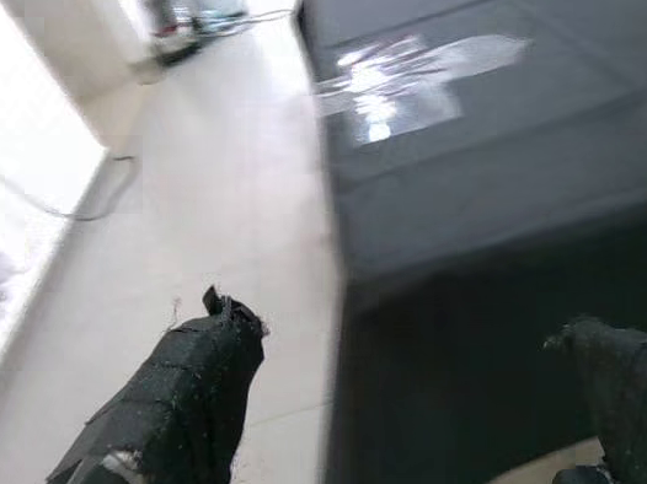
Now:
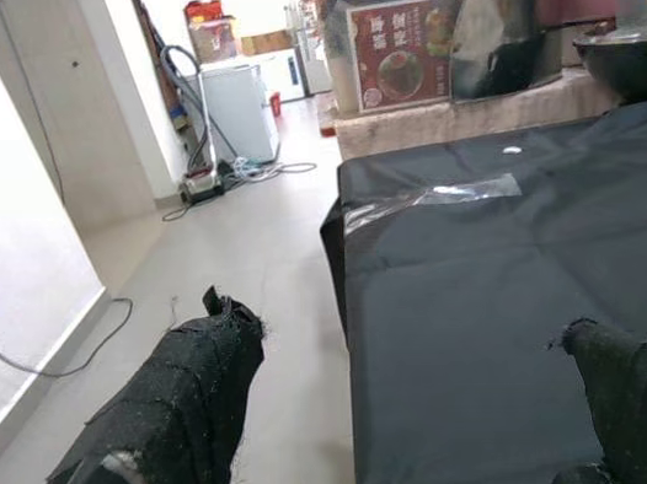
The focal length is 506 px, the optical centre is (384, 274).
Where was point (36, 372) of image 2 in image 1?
[67, 217]
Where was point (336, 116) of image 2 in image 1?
out of view
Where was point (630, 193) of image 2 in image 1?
out of view
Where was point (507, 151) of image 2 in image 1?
out of view
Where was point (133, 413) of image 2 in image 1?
on the gripper
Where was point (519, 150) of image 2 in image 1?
out of view
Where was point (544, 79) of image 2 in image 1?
out of view
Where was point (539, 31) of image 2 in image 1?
out of view
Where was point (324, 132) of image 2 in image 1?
out of view
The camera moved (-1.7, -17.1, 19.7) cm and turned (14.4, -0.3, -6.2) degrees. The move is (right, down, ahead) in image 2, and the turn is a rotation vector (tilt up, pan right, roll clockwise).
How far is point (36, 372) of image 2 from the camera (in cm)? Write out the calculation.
In image 1: (67, 217)
Lens distortion: small
Corrected for the turn = (67, 217) rotated by (-14.4, 0.3, 6.2) degrees = (73, 311)
Disparity in y = 311 - 372 = -61 px
Pixels from centre = 311 - 274 = 37 px
Depth = (focal length × move down - pixels from centre × move ahead) / disparity = (506 × (-17.1) - 37 × 19.7) / (-61) = (-8652.6 - 728.9) / (-61) = -9381.5 / (-61) = 153.8 cm
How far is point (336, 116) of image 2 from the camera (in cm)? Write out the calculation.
In image 1: out of view, so can't triangulate
Estimated depth ≈ 101.8 cm
